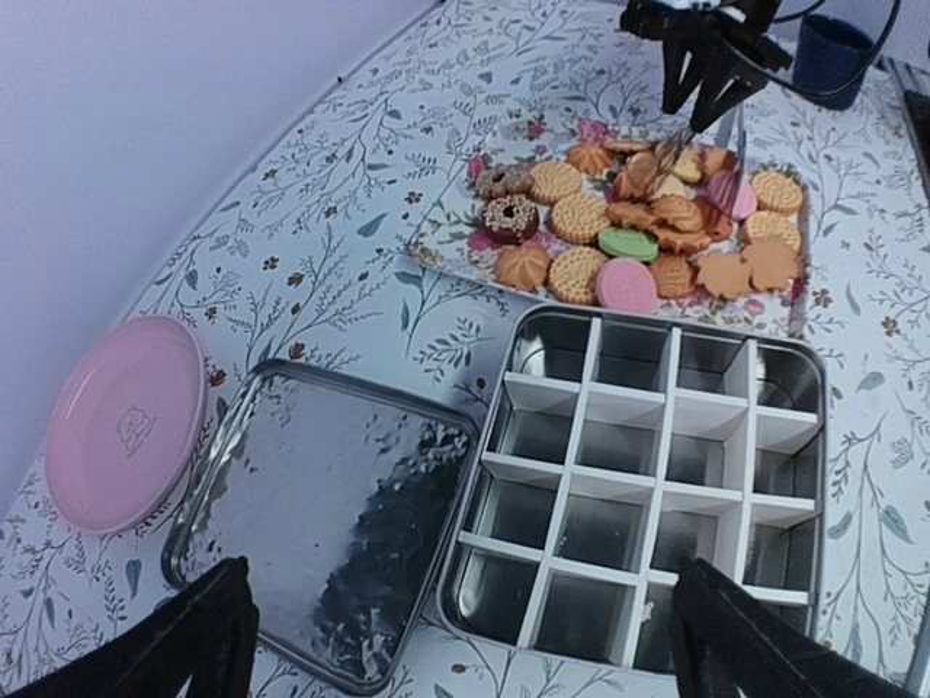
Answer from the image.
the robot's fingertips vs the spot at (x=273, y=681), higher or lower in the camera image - higher
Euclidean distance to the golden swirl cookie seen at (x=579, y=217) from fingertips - 0.316 meters
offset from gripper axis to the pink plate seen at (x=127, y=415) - 0.290 meters to the left, 0.125 meters down
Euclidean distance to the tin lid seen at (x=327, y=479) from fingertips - 0.228 meters
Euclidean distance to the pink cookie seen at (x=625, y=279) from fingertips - 0.262 meters
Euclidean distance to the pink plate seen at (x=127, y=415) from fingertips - 0.394 meters
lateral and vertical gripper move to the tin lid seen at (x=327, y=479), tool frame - 0.086 meters to the left, 0.122 meters down
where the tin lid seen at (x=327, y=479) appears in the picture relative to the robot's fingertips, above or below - above
